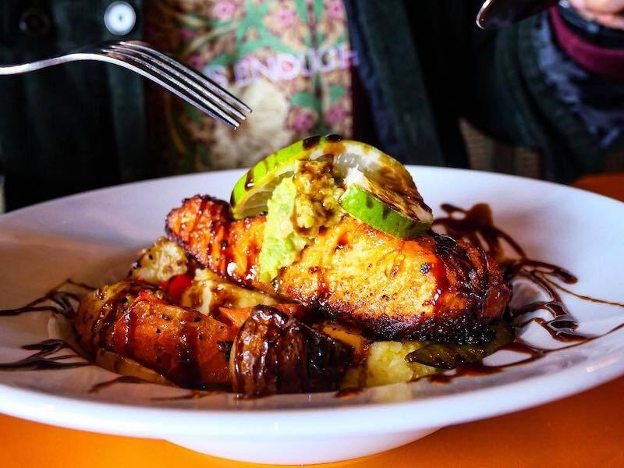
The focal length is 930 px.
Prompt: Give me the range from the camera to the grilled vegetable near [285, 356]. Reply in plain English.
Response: The distance between the lens and the grilled vegetable near [285, 356] is 28.3 centimeters.

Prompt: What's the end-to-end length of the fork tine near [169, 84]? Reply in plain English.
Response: Along its longest axis, the fork tine near [169, 84] measures 6.2 centimeters.

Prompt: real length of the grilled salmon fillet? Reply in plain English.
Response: The estimate for the length of the grilled salmon fillet is 12.0 centimeters.

